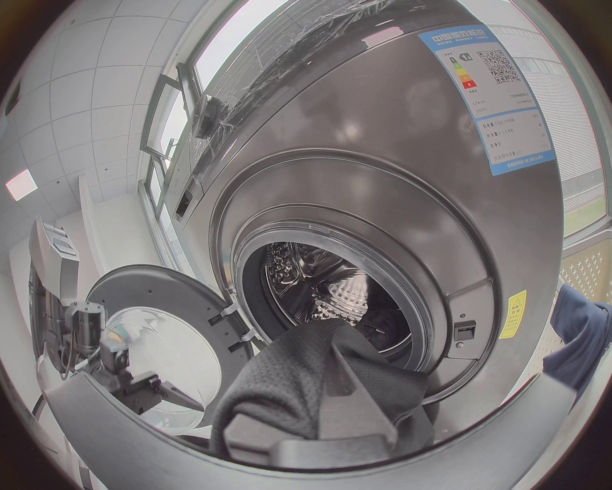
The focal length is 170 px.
The distance between the lens and the surface at (237,209) is 0.212 m.
Looking through the camera, the surface at (375,257) is about 0.133 m away.
The range from the camera to the surface at (375,98) is 0.083 m.
The surface at (407,288) appears at a camera distance of 0.127 m.
